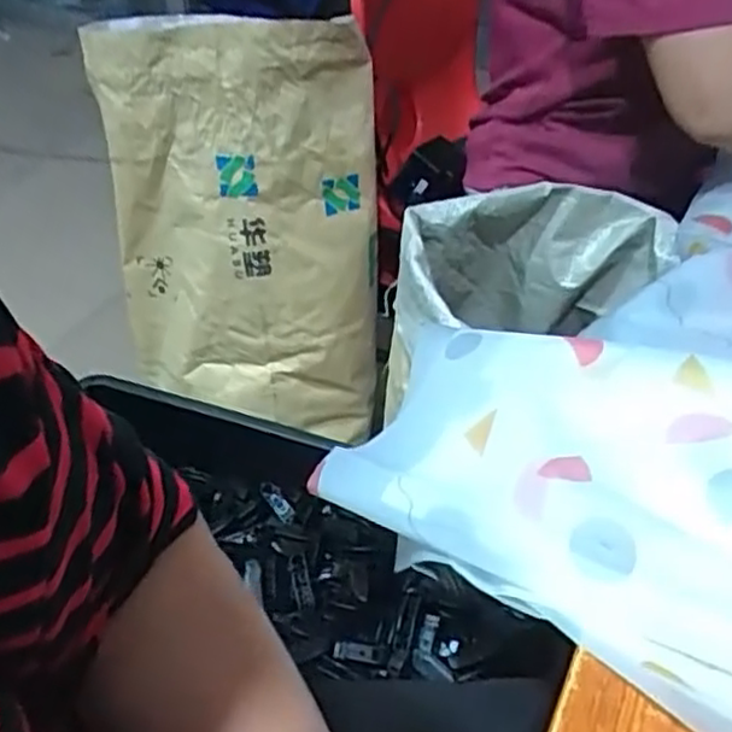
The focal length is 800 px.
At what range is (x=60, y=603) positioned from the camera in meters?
0.27

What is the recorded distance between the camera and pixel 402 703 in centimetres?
52.2

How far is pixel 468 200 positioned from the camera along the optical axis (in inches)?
30.08

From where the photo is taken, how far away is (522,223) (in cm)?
79.8

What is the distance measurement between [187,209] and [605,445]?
0.54 meters

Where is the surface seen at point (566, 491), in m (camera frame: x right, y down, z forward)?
(0.102, 0.064, 0.409)

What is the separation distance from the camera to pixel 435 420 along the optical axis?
1.630ft

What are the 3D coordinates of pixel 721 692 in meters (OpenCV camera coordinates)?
(0.164, 0.151, 0.371)

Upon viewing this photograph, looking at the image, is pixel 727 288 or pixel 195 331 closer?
pixel 727 288

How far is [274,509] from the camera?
89.1cm

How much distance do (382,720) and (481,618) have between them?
0.28m

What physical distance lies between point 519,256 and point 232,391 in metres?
0.36

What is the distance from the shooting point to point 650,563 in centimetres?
38.1

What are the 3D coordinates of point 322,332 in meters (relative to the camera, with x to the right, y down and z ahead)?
(-0.049, -0.038, 0.901)

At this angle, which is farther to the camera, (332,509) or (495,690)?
(332,509)

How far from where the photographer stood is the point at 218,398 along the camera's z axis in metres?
0.94

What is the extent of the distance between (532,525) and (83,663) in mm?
220

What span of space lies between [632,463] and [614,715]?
0.14 m

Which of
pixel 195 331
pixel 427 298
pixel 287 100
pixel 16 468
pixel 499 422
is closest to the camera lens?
pixel 16 468

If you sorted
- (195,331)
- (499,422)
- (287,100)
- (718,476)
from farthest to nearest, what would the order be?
1. (195,331)
2. (287,100)
3. (499,422)
4. (718,476)

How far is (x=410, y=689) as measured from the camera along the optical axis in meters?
0.53

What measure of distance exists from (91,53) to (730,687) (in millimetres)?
800
